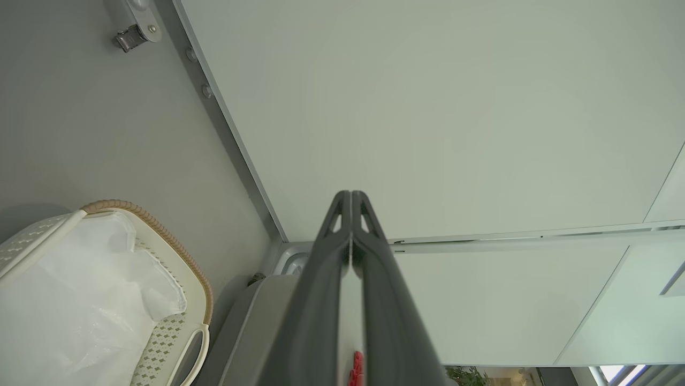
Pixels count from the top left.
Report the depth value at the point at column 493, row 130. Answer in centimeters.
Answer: 60.6
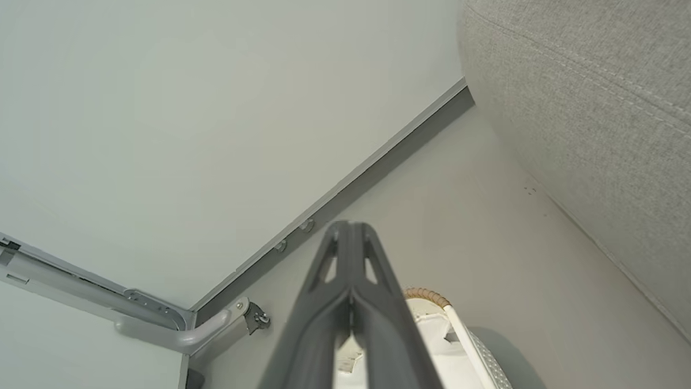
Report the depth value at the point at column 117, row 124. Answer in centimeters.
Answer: 69.9
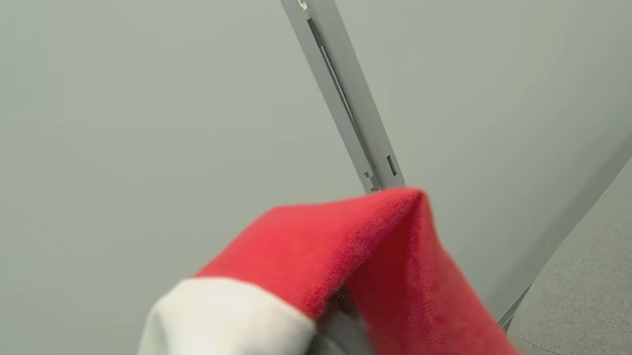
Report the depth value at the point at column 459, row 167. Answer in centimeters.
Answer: 92.1
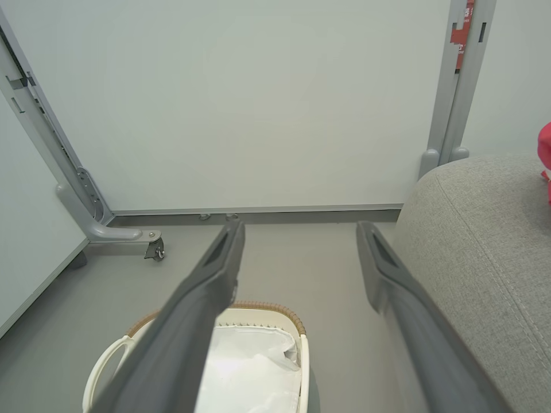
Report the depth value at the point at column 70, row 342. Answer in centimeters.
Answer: 64.6
